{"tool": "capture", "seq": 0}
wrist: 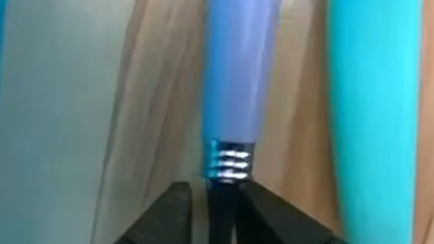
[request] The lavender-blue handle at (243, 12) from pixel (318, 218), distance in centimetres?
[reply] 5.5 centimetres
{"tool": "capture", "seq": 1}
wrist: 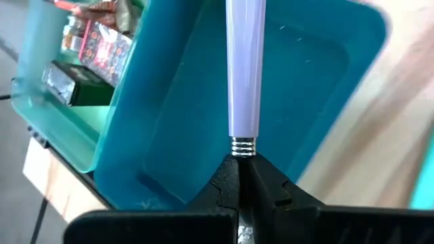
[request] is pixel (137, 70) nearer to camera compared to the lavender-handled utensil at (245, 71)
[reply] Nope
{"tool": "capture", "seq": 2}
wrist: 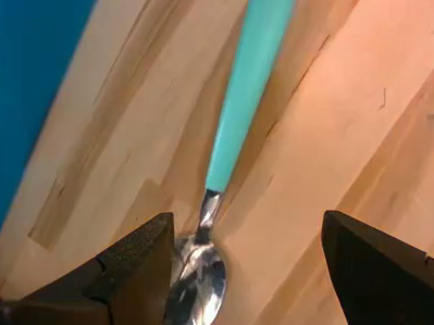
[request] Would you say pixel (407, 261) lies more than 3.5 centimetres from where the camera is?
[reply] Yep
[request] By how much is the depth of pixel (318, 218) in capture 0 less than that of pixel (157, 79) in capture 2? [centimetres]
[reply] 6.1 centimetres
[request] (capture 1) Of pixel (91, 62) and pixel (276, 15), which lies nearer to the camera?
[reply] Pixel (276, 15)
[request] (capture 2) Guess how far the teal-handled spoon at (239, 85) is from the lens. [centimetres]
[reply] 15.6 centimetres
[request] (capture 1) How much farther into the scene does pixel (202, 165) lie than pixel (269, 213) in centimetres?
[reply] 20.4 centimetres
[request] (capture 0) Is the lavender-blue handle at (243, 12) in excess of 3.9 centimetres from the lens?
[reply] Yep
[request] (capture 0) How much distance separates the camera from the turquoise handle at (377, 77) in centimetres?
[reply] 9.7 centimetres
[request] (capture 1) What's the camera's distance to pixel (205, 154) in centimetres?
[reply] 26.4 centimetres
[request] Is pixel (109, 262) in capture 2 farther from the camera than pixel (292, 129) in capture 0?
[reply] Nope
